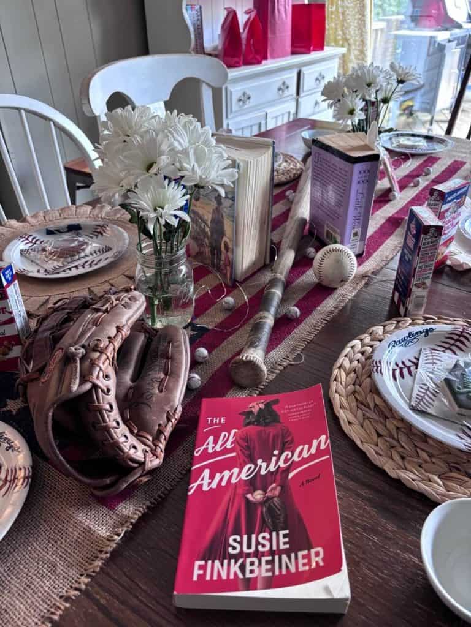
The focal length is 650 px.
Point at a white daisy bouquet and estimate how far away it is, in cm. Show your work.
Location: (158, 171)
Opposite edges: (129, 106), (186, 241)
Size in the image = √((186 - 129)² + (241 - 106)²) = 147 px
True size ≈ 19.8 cm
Distance from the camera = focal length × true size / size in the image = 650 × 19.8 / 147 = 87.6 cm
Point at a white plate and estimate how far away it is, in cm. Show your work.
Location: (83, 262)
Opposite edges: (3, 259), (127, 240)
Size in the image = √((127 - 3)² + (259 - 240)²) = 125 px
True size ≈ 23.4 cm
Distance from the camera = focal length × true size / size in the image = 650 × 23.4 / 125 = 121.7 cm
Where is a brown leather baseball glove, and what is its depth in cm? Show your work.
Location: (104, 387)
Opposite edges: (97, 299), (113, 493)
Size in the image = √((113 - 97)² + (493 - 299)²) = 195 px
True size ≈ 24.3 cm
Distance from the camera = focal length × true size / size in the image = 650 × 24.3 / 195 = 81.0 cm
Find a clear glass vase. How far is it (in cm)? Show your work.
Location: (165, 286)
Opposite edges: (151, 241), (177, 325)
Size in the image = √((177 - 151)² + (325 - 241)²) = 88 px
True size ≈ 13.6 cm
Distance from the camera = focal length × true size / size in the image = 650 × 13.6 / 88 = 100.5 cm
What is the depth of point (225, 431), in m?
0.845
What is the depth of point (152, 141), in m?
0.856
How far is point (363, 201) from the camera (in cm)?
119.7
